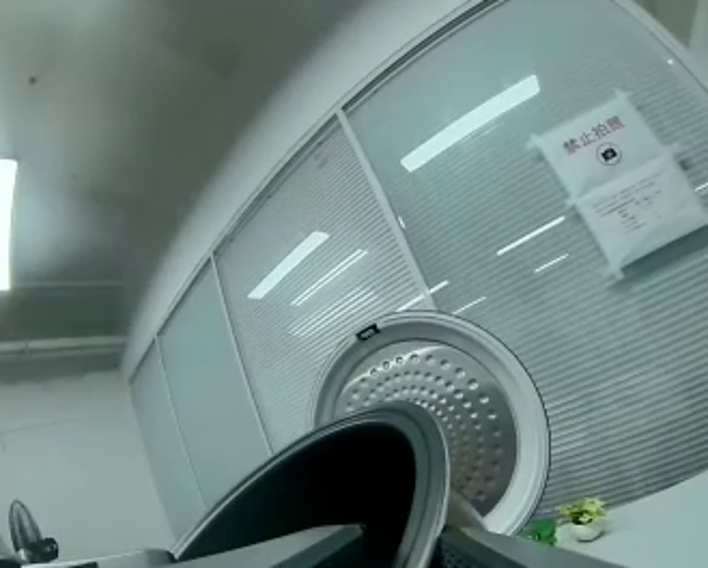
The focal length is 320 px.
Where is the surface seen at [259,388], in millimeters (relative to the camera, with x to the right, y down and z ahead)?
(-485, 504, 1547)

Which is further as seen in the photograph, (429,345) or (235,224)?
(235,224)

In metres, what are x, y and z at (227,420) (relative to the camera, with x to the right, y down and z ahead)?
(-0.758, 0.756, 1.723)

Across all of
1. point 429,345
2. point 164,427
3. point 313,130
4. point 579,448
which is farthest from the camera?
point 164,427

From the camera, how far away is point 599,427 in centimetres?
66.8

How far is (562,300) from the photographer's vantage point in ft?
2.608

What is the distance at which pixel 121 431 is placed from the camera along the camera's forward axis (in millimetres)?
2634

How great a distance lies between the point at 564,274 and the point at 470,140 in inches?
21.04

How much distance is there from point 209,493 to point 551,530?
7.340ft

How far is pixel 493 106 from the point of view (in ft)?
3.255

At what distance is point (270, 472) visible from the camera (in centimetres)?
18.4

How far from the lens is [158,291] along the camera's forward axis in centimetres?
239.7

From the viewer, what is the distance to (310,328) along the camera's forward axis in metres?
1.363

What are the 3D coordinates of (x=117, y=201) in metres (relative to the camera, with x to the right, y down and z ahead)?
(-1.973, -0.775, 2.520)

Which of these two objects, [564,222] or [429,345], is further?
[564,222]

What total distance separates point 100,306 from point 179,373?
4.906 ft

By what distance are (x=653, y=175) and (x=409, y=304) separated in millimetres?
828

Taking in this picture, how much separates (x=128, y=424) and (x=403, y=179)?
3.319 meters

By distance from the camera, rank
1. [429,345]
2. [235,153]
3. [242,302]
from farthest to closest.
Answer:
[235,153]
[242,302]
[429,345]

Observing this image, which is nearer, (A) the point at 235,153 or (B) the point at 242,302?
(B) the point at 242,302

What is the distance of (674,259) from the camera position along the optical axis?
62.4 centimetres

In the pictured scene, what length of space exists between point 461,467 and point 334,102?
1.541 m

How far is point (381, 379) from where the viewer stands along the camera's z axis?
33.3 centimetres
